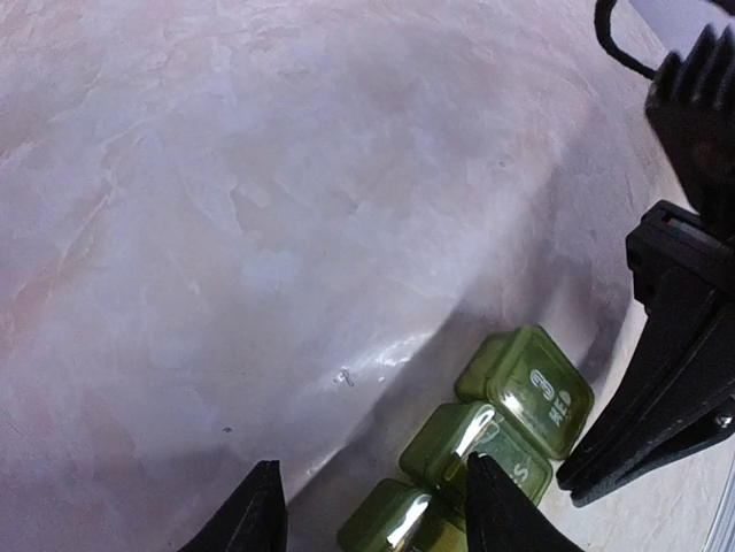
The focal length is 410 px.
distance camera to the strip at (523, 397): 0.107 meters
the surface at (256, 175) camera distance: 0.119 meters
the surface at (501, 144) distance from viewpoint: 0.164 meters
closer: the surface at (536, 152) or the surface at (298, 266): the surface at (298, 266)
